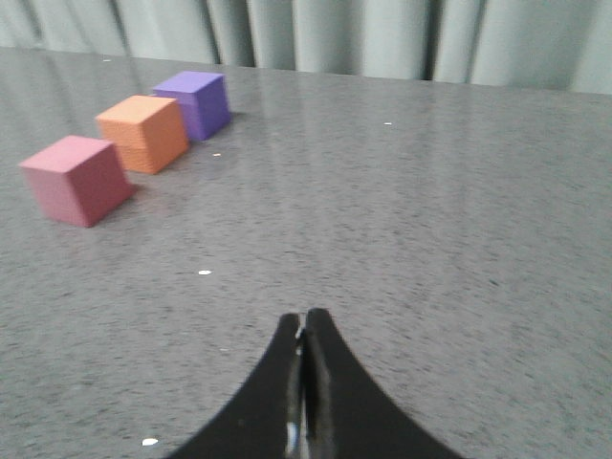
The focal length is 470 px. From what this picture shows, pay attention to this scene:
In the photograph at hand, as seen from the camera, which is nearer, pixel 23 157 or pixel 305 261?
pixel 305 261

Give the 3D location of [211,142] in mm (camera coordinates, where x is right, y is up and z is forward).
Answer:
(-107, 90, 552)

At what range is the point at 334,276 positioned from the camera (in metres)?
0.349

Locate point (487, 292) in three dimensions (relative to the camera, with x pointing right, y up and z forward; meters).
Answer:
(0.125, -0.050, 0.321)

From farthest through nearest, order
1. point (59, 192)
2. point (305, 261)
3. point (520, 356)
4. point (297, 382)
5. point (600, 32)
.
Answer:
point (600, 32) → point (59, 192) → point (305, 261) → point (520, 356) → point (297, 382)

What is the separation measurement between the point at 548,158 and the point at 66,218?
45.4cm

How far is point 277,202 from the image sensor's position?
1.430ft

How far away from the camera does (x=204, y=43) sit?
78.7 centimetres

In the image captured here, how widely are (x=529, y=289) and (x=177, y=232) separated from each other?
281 mm

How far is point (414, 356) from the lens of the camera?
0.939 ft

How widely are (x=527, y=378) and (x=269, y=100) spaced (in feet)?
1.559

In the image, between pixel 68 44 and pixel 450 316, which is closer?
pixel 450 316

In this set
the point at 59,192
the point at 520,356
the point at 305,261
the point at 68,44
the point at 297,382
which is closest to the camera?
the point at 297,382

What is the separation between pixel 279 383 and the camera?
81 mm

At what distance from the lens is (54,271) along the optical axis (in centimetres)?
39.0

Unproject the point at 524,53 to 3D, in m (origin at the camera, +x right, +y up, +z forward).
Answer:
(0.266, 0.198, 0.570)

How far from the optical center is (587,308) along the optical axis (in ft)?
0.988

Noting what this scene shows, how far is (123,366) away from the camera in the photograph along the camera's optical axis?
0.303 m

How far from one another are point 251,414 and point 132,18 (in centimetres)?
90.7

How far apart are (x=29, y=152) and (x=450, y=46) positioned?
1.771ft

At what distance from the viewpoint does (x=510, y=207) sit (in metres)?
0.393

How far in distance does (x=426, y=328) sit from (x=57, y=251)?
0.313 m

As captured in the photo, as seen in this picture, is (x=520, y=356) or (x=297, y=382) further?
(x=520, y=356)
